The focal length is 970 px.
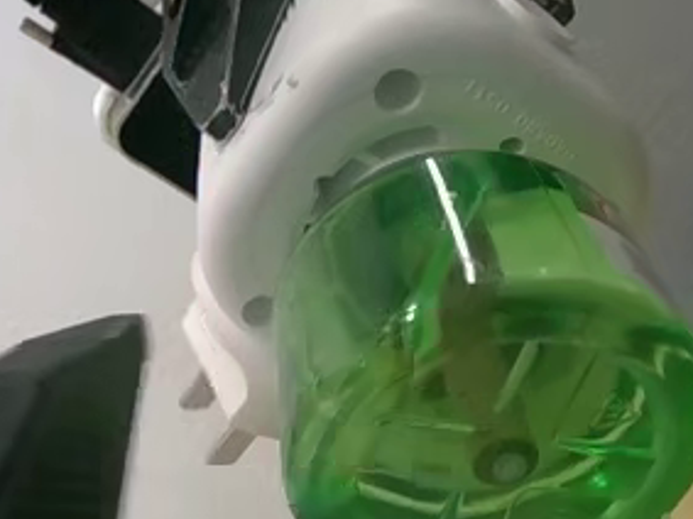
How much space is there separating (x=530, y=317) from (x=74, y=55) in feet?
0.49

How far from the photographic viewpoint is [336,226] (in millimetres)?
111

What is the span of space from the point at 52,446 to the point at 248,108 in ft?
0.19

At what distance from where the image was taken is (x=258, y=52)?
128 mm

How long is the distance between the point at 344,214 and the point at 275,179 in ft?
0.04

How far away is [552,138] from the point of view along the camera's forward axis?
119 millimetres

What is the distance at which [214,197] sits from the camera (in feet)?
0.40

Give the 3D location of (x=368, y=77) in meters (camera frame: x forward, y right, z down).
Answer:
(0.112, 0.002, -0.021)

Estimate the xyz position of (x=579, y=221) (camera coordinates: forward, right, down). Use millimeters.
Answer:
(101, 24, -4)

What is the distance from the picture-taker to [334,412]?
9.6cm

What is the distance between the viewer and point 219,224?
12.1 cm

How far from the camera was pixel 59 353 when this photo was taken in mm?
86

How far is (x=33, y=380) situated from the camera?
78 millimetres

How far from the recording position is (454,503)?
0.10m

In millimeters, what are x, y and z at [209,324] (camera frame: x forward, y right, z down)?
(135, -19, 9)

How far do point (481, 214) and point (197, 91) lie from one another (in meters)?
0.05

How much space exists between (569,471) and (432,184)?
0.112 ft
